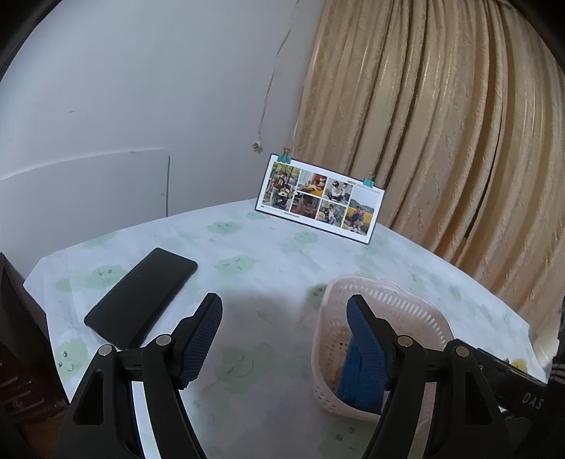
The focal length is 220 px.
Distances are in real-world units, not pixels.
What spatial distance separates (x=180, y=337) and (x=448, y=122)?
45.21 inches

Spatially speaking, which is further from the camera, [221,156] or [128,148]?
[221,156]

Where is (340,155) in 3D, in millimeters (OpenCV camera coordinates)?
(287, -414, 997)

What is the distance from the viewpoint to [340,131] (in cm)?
99.4

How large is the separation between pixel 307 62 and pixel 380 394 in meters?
1.399

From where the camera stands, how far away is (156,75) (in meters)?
0.498

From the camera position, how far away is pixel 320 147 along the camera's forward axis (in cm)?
111.9

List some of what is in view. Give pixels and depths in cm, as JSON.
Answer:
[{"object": "white wall", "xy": [141, 88], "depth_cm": 49.0}]

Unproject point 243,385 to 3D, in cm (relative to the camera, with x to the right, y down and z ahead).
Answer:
(-3.7, 13.4, 16.4)

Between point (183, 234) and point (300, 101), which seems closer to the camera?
point (183, 234)

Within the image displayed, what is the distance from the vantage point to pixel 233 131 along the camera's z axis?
90.4 cm

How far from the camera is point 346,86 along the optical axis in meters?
0.904

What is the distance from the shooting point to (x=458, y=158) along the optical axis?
68.4 cm

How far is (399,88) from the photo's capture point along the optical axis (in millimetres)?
720

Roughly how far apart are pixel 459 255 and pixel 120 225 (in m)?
1.483

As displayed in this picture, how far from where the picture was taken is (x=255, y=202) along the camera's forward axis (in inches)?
22.11

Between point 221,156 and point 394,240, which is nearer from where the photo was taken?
point 394,240

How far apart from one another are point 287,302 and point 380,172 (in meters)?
0.869
